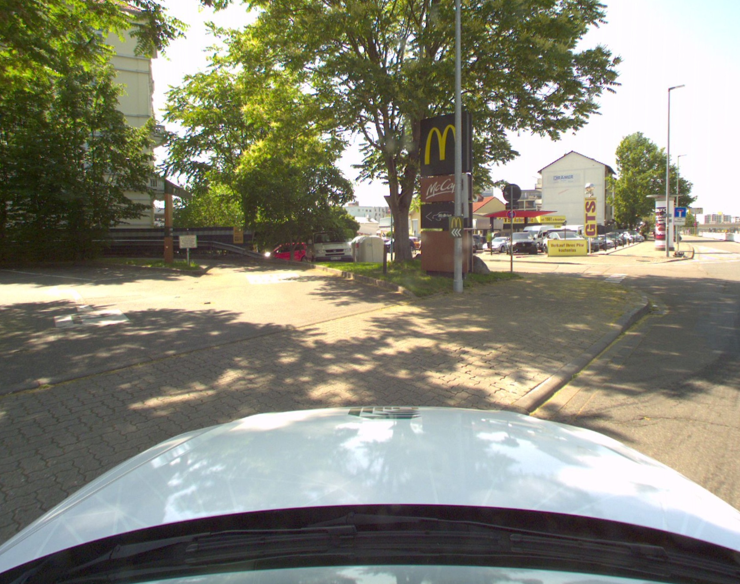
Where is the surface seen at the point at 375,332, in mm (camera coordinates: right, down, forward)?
(87, 555, 6188)

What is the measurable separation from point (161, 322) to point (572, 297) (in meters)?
8.17

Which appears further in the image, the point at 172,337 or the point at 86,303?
the point at 86,303

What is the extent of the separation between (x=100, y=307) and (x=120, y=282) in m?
4.62

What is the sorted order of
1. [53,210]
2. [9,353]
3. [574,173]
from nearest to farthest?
[9,353]
[53,210]
[574,173]

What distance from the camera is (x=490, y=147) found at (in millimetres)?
11974

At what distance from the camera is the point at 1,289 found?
11.2 metres

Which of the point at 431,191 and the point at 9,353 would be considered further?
the point at 431,191

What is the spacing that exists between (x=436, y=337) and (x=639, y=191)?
72.4m

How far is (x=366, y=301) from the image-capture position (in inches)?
335

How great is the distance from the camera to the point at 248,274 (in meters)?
14.4

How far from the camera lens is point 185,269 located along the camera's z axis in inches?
592

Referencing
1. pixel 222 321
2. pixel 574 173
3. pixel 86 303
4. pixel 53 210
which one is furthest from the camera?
pixel 574 173

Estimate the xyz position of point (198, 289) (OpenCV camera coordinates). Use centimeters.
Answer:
(-428, -8, 1085)

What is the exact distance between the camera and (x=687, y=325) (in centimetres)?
727

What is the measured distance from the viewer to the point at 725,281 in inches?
500

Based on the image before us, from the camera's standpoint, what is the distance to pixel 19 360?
15.2ft

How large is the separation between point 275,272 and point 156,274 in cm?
394

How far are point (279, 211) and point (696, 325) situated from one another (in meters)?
15.6

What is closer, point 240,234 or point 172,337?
point 172,337

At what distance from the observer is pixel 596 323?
23.2 ft

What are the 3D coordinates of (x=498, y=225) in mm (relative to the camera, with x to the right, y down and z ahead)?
(16847, -8589, 55167)

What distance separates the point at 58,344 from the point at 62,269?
42.0 feet
